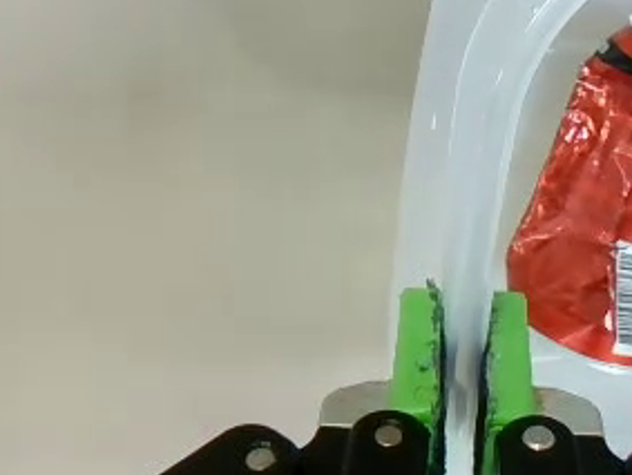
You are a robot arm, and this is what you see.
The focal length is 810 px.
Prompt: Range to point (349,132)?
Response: around 35.3 centimetres

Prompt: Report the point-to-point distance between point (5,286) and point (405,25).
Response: around 21.8 centimetres

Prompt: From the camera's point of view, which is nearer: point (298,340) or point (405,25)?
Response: point (405,25)

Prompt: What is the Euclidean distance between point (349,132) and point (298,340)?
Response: around 10.9 centimetres

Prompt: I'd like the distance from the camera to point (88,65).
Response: around 32.4 centimetres

